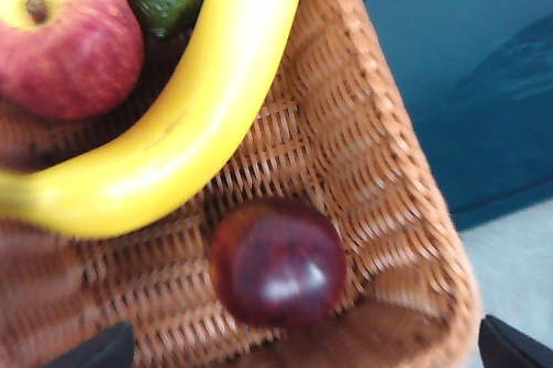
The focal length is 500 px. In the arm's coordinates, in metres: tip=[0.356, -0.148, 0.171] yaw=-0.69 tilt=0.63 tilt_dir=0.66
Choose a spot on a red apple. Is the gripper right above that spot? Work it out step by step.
Red apple: pixel (47, 31)
Spot straight below the gripper: (277, 335)
Offset right in the picture ≈ -0.095 m
Offset up in the picture ≈ 0.116 m
Picture right, in the arm's axes = (cos(yaw), sin(yaw)) = (cos(-0.69), sin(-0.69)) = (0.771, -0.637)
Picture up, in the arm's axes = (-sin(yaw), cos(yaw)) = (0.637, 0.771)
Move = offset right * picture right + offset up * picture up = -0.095 * (0.771, -0.637) + 0.116 * (0.637, 0.771) = (0.001, 0.150) m
Target = tip + move = (0.356, -0.148) + (0.001, 0.150) = (0.357, 0.002) m
Length of the move = sqrt(0.001^2 + 0.150^2) = 0.150 m
Lined up (within 0.02 m)? 0.150 >= 0.02, so no
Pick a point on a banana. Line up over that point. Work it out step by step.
Banana: pixel (167, 136)
Spot straight below the gripper: (277, 335)
Offset right in the picture ≈ -0.050 m
Offset up in the picture ≈ 0.086 m
Picture right, in the arm's axes = (cos(yaw), sin(yaw)) = (cos(-0.69), sin(-0.69)) = (0.771, -0.637)
Picture up, in the arm's axes = (-sin(yaw), cos(yaw)) = (0.637, 0.771)
Move = offset right * picture right + offset up * picture up = -0.050 * (0.771, -0.637) + 0.086 * (0.637, 0.771) = (0.016, 0.098) m
Target = tip + move = (0.356, -0.148) + (0.016, 0.098) = (0.372, -0.050) m
Length of the move = sqrt(0.016^2 + 0.098^2) = 0.099 m
Lined up before moving (within 0.02 m)? 0.099 >= 0.02, so no
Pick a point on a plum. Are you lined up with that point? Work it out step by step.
Plum: pixel (276, 263)
Spot straight below the gripper: (277, 335)
Offset right in the picture ≈ -0.003 m
Offset up in the picture ≈ 0.029 m
Picture right, in the arm's axes = (cos(yaw), sin(yaw)) = (cos(-0.69), sin(-0.69)) = (0.771, -0.637)
Picture up, in the arm's axes = (-sin(yaw), cos(yaw)) = (0.637, 0.771)
Move = offset right * picture right + offset up * picture up = -0.003 * (0.771, -0.637) + 0.029 * (0.637, 0.771) = (0.016, 0.024) m
Target = tip + move = (0.356, -0.148) + (0.016, 0.024) = (0.372, -0.124) m
Length of the move = sqrt(0.016^2 + 0.024^2) = 0.029 m
Lined up (within 0.02 m)? 0.029 >= 0.02, so no
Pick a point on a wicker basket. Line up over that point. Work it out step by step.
Wicker basket: pixel (410, 212)
Spot straight below the gripper: (277, 335)
Offset right in the picture ≈ 0.061 m
Offset up in the picture ≈ 0.056 m
Picture right, in the arm's axes = (cos(yaw), sin(yaw)) = (cos(-0.69), sin(-0.69)) = (0.771, -0.637)
Picture up, in the arm's axes = (-sin(yaw), cos(yaw)) = (0.637, 0.771)
Move = offset right * picture right + offset up * picture up = 0.061 * (0.771, -0.637) + 0.056 * (0.637, 0.771) = (0.083, 0.004) m
Target = tip + move = (0.356, -0.148) + (0.083, 0.004) = (0.439, -0.144) m
Length of the move = sqrt(0.083^2 + 0.004^2) = 0.083 m
Lined up before moving (within 0.02 m)? 0.083 >= 0.02, so no
